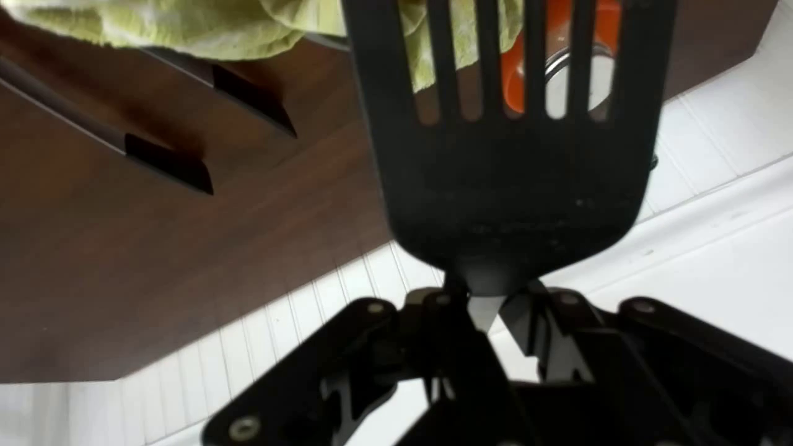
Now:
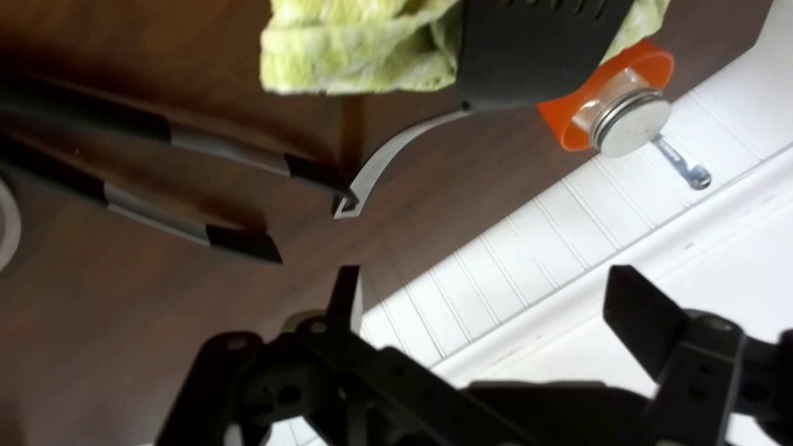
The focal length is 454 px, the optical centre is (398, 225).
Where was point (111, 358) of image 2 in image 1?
[33, 270]
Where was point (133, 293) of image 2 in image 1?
[51, 198]
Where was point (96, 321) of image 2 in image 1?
[11, 222]
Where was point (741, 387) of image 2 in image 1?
on the gripper
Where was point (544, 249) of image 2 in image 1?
hidden
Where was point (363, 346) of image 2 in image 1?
on the gripper
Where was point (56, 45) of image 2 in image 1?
out of view
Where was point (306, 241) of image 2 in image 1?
[250, 179]
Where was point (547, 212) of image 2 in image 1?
hidden
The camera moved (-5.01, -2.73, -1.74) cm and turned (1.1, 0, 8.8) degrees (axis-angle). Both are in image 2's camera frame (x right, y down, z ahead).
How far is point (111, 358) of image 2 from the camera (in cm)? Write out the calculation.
In image 1: (33, 270)
Lens distortion: small
Corrected for the turn = (33, 270) rotated by (-1.1, 0, -8.8) degrees = (44, 334)
Parallax in x = 44 - 111 = -67 px
Pixels from centre = 44 - 398 = -354 px
Depth = (focal length × move right - pixels from centre × move ahead) / parallax = (454 × (-5.01) - (-354) × (-1.74)) / (-67) = (-2274.54 - 615.96) / (-67) = -2890.5 / (-67) = 43.1 cm
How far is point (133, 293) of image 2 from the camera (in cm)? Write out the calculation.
In image 1: (51, 198)
Lens distortion: small
Corrected for the turn = (51, 198) rotated by (-1.1, 0, -8.8) degrees = (52, 260)
Parallax in x = 52 - 133 = -81 px
Pixels from centre = 52 - 398 = -346 px
Depth = (focal length × move right - pixels from centre × move ahead) / parallax = (454 × (-5.01) - (-346) × (-1.74)) / (-81) = (-2274.54 - 602.04) / (-81) = -2876.58 / (-81) = 35.5 cm
